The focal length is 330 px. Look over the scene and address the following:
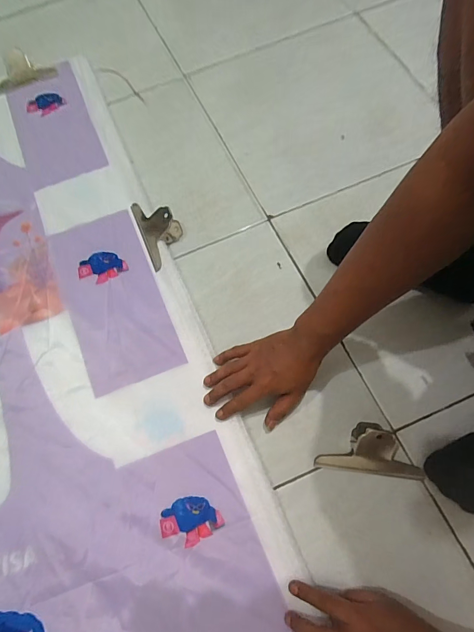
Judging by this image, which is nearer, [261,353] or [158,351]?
[261,353]

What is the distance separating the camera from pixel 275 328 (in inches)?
20.42

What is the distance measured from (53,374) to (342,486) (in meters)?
0.443

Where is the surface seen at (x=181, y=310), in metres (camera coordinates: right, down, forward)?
(-0.086, 0.000, 0.526)

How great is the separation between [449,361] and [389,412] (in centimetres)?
12.1

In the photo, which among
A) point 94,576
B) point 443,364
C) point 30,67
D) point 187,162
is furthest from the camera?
point 30,67

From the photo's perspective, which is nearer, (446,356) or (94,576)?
(94,576)

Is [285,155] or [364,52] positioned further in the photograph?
[364,52]

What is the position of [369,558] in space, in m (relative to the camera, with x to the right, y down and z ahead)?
(0.166, 0.304, 0.367)

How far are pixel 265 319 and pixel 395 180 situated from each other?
14.01 inches

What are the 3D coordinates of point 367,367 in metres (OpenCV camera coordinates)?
(0.191, 0.083, 0.487)

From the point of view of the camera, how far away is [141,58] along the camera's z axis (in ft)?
2.663

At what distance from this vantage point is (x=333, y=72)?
29.85 inches

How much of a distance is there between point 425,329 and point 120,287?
1.580 ft

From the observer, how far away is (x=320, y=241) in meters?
0.587

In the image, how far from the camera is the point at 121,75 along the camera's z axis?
0.780 m

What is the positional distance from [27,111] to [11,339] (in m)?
0.480

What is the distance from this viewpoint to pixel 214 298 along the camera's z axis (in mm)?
545

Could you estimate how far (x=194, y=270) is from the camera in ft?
1.875

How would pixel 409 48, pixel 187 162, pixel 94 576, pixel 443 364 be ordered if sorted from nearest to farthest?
pixel 94 576 < pixel 443 364 < pixel 187 162 < pixel 409 48

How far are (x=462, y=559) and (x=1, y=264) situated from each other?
0.797 metres

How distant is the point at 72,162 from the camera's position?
66.9cm

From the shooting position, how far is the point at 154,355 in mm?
489
